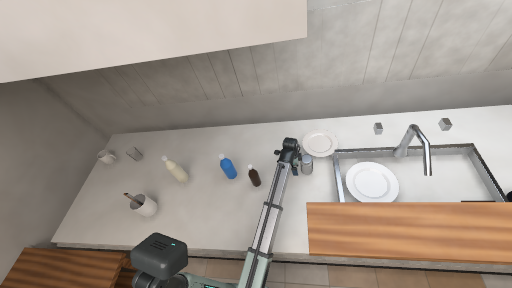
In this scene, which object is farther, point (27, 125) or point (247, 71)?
point (27, 125)

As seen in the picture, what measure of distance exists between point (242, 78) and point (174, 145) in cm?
71.7

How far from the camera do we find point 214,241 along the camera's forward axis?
118.1cm

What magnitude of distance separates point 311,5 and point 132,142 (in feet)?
5.254

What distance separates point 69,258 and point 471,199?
240.8 cm

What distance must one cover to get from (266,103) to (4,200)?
204.0 centimetres

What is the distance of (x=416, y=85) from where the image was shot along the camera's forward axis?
1.582m

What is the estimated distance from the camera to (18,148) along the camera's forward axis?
166.4 centimetres

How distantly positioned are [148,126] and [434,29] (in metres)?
2.359

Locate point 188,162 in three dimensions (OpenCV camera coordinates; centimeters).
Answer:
(-47.1, 12.9, 153.6)

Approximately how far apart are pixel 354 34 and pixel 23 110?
245.6cm

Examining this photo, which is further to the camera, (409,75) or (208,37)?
(409,75)

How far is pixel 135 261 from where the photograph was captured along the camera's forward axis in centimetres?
54.0

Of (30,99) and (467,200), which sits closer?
(467,200)

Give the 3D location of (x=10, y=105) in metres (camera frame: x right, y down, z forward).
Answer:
(-1.820, -0.285, 1.632)

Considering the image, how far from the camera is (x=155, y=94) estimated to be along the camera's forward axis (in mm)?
1843

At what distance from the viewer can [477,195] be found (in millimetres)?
1063

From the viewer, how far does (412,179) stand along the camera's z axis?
1168 millimetres

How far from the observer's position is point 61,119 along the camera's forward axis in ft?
6.479

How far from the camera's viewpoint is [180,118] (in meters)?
2.076

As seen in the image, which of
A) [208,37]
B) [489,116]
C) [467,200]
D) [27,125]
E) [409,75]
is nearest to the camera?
[208,37]

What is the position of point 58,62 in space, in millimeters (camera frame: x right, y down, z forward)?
(-518, -214, 578)

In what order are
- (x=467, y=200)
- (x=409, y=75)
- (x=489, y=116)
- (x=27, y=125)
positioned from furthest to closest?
(x=27, y=125), (x=409, y=75), (x=489, y=116), (x=467, y=200)
